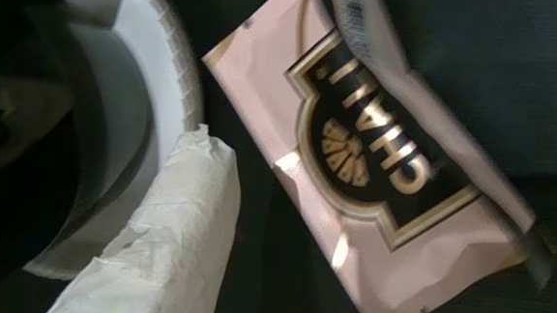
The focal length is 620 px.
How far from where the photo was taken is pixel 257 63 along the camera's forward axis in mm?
171

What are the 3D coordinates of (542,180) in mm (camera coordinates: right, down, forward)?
(61, 5, 138)

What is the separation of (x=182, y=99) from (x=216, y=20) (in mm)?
24

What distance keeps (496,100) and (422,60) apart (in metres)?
0.021

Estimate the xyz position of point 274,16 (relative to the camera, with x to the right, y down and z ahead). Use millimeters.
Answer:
(0, -36, 167)

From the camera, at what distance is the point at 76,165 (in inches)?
6.52

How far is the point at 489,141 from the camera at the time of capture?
0.473 ft

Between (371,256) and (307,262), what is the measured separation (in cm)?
2.4

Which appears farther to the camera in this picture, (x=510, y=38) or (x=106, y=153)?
(x=106, y=153)

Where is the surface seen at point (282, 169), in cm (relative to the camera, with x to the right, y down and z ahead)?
(0.2, 0.4, 16.9)

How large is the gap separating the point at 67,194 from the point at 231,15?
6.3 cm

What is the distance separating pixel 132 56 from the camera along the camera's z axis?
0.597 feet

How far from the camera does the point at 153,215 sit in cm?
10.7

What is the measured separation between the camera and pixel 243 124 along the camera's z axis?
0.181 metres

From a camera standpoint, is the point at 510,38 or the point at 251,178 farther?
the point at 251,178

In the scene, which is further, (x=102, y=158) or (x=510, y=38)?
(x=102, y=158)

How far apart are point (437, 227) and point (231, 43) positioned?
2.93 inches

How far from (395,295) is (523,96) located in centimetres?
5.9

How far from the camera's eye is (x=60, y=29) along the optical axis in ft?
0.551

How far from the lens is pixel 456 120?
5.83 inches

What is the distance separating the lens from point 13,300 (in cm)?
24.5
